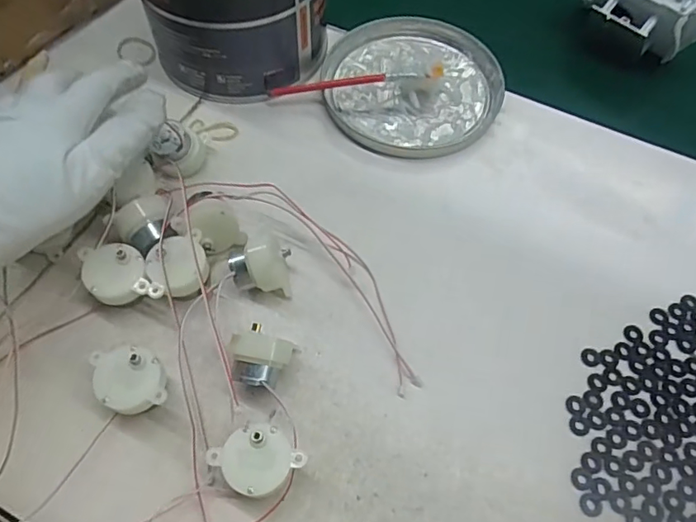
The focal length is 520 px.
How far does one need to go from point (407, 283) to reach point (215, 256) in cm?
11.5

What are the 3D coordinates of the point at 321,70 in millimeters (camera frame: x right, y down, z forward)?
(-20, -142, 392)

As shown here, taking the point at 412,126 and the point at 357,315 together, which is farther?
the point at 412,126

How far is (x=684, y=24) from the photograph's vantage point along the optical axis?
0.36 m

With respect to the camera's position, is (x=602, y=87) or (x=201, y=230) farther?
(x=602, y=87)

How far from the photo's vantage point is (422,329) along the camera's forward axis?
11.52 inches

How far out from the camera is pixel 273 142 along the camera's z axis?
0.36 metres

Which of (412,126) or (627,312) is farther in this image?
(412,126)

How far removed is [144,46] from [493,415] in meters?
0.37

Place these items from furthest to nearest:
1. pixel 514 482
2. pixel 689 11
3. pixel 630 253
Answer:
1. pixel 689 11
2. pixel 630 253
3. pixel 514 482

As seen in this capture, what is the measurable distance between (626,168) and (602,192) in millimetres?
28

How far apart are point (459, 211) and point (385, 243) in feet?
0.18

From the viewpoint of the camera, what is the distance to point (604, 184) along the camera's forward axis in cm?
34.5

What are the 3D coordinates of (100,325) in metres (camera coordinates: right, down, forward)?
(-0.139, 0.036, 0.291)

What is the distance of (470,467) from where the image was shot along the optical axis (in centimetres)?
25.8

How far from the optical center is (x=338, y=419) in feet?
0.88

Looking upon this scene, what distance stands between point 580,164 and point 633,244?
0.214 ft

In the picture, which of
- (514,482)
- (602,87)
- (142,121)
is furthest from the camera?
(602,87)

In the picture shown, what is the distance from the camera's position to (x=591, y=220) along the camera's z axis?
1.080ft

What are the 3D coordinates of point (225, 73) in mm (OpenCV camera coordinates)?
(-84, -128, 361)

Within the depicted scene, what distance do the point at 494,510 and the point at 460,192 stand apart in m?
0.19

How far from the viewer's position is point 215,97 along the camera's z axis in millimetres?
380

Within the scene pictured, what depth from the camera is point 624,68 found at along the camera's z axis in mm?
432
